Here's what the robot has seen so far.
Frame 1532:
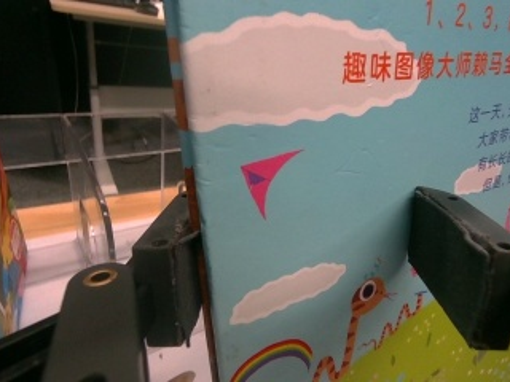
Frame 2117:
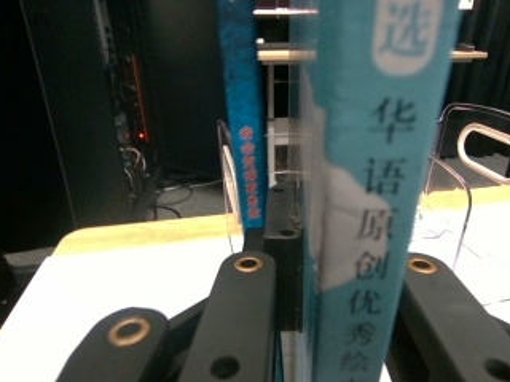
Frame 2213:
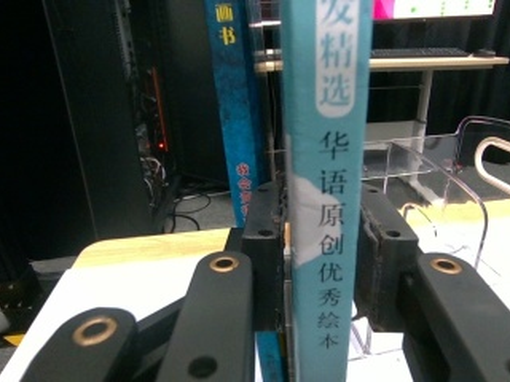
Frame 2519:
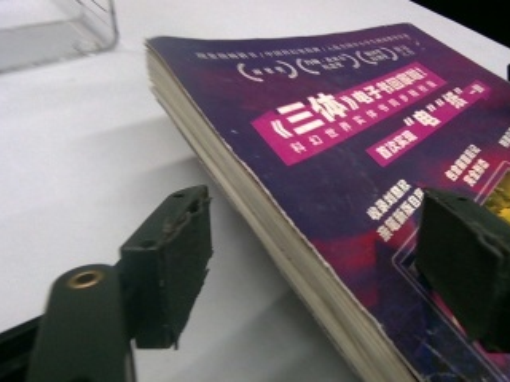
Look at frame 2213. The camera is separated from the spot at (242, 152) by 11 cm.
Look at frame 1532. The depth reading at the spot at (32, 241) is 32 cm.
